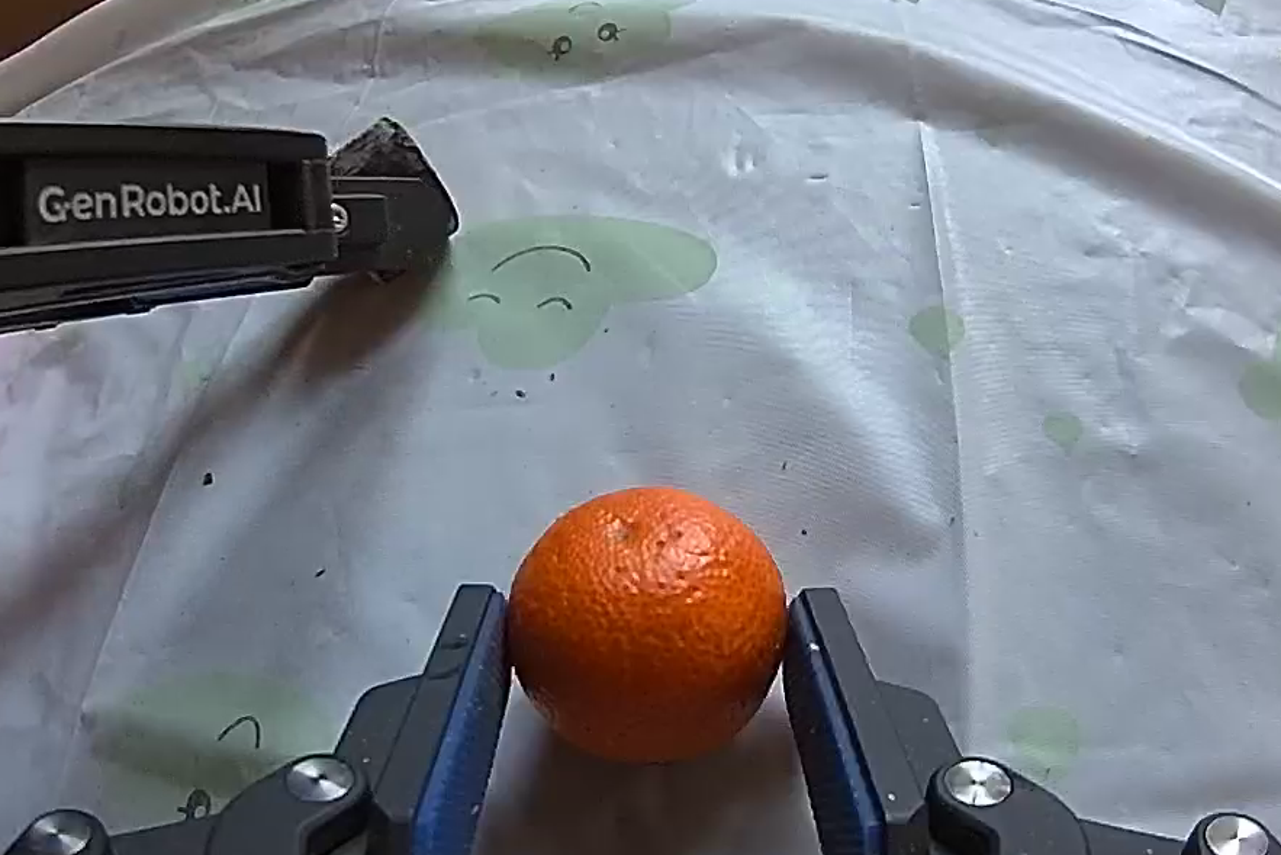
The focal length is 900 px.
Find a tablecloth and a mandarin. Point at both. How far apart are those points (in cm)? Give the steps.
Tablecloth: at (1085, 264), depth ≈ 16.4 cm
Mandarin: at (646, 623), depth ≈ 10.7 cm
Difference in the image plane ≈ 10.4 cm
Depth difference = 16.4 - 10.7 = 5.7 cm
Distance = √(difference in the image plane² + depth difference²) = √(10.4² + 5.7²) = 11.9 cm
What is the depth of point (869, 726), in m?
0.088
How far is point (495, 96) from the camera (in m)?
0.246
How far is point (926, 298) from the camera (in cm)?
16.8
